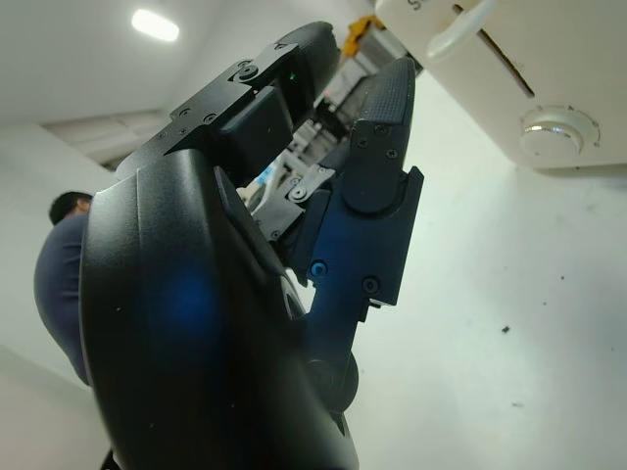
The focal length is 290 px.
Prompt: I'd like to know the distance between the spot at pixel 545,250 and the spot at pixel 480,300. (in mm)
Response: 47 millimeters

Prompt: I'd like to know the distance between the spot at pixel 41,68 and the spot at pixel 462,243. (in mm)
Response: 3480 millimeters

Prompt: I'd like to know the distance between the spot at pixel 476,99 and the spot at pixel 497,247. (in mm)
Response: 99 millimeters

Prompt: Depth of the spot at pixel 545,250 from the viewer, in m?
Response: 0.172 meters

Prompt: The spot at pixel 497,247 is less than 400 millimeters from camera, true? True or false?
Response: true

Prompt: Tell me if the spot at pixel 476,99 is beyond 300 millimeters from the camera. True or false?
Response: false

